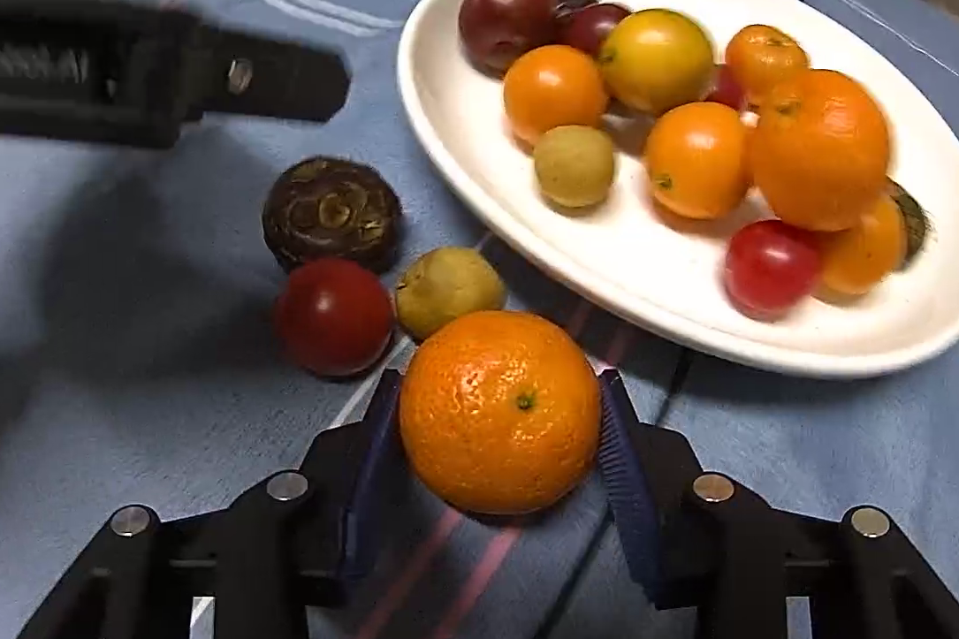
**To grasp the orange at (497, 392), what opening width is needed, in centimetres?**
4.2

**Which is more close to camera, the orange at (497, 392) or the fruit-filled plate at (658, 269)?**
orange

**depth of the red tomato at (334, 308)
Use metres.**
0.125

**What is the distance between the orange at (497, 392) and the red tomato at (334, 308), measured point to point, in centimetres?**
4.7

